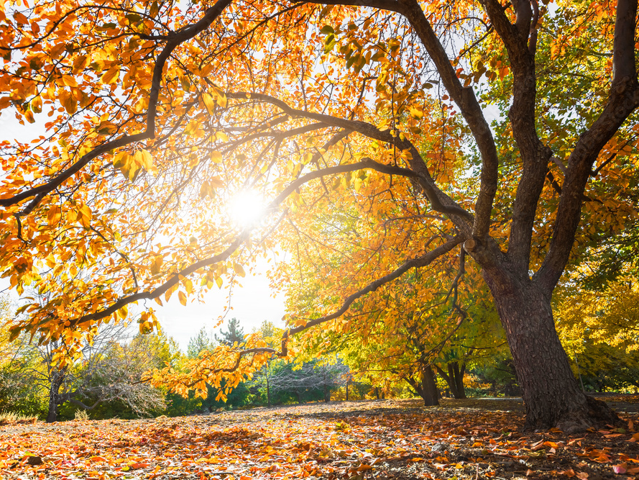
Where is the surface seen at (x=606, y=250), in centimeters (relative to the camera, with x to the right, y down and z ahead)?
(842, 32, 998)

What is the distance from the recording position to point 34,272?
2775 mm

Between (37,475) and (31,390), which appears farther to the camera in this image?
(31,390)

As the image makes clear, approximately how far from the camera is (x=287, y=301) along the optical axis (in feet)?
45.5

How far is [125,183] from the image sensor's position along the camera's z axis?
15.4 feet

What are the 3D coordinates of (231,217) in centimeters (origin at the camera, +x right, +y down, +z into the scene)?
(-178, -45, 662)

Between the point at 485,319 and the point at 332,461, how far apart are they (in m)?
9.52

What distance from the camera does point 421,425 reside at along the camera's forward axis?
583 cm

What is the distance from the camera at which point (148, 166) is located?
2117 millimetres

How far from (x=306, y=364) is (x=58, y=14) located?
3015cm

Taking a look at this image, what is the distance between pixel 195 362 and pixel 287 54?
5257mm

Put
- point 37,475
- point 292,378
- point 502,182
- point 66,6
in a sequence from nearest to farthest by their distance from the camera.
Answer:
1. point 37,475
2. point 66,6
3. point 502,182
4. point 292,378

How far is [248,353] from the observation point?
16.0 feet

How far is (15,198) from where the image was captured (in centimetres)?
213

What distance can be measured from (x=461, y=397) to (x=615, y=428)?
13.7m

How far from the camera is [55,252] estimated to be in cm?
312

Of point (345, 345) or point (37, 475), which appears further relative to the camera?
point (345, 345)

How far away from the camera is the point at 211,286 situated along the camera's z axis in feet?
10.9

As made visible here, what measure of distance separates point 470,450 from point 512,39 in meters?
4.25

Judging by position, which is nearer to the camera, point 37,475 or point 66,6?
point 37,475

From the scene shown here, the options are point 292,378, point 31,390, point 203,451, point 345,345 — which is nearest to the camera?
point 203,451

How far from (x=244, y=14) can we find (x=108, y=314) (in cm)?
465

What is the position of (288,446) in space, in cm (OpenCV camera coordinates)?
(-43, 282, 453)
